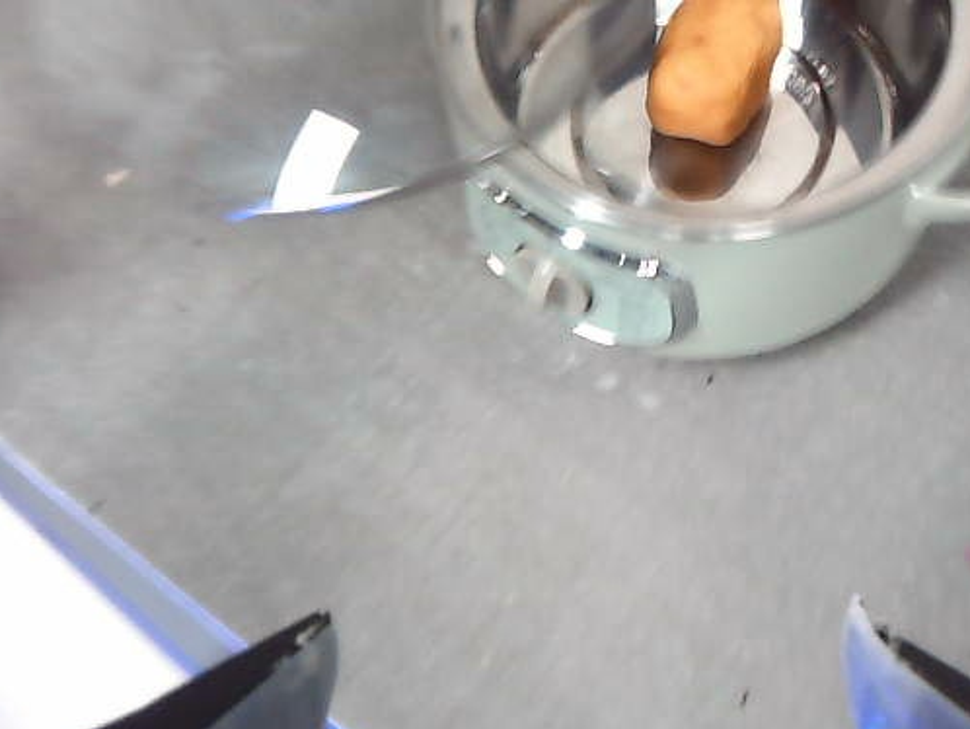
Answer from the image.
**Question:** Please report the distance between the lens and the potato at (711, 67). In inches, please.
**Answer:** 15.9 inches.

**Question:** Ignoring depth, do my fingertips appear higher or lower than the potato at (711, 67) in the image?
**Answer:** Lower.

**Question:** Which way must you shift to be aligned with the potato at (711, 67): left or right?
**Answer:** Right.

